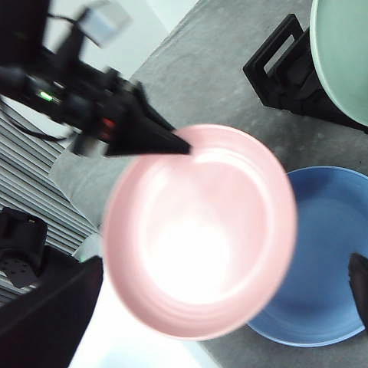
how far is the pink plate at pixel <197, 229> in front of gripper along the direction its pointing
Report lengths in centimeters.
19.3

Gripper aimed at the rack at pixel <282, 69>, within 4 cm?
No.

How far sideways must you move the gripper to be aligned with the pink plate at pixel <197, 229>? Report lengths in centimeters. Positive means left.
2.9

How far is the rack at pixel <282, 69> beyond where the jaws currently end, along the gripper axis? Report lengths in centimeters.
40.8

